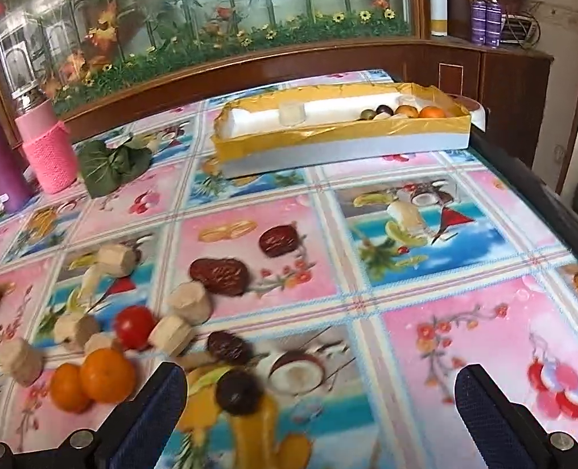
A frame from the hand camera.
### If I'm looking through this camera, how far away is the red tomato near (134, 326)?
20.6cm.

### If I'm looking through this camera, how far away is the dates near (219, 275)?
23.4cm.

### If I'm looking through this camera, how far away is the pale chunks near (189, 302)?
21.9cm.

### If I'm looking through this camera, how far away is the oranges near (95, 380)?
17.2cm.

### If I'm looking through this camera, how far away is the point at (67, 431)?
17.0cm.

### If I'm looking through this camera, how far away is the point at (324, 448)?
15.0cm.

